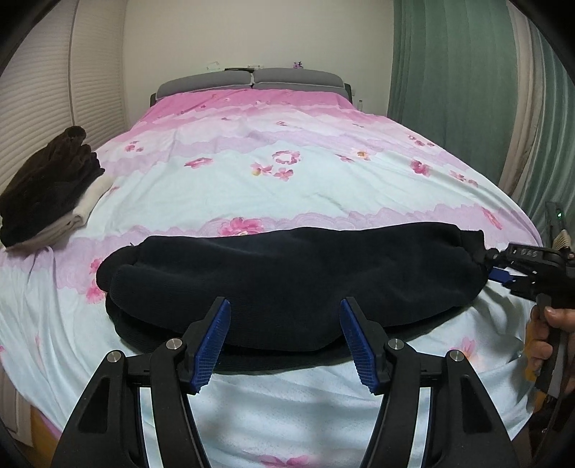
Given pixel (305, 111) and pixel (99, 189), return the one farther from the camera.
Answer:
Pixel (305, 111).
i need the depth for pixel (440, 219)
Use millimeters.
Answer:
Roughly 363 millimetres.
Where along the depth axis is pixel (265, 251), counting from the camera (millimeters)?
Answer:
Roughly 234 millimetres.
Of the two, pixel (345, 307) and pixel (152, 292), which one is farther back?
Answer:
Pixel (152, 292).
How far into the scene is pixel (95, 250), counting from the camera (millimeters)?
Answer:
Roughly 274 millimetres.
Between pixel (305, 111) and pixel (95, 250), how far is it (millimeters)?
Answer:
Roughly 1093 millimetres.
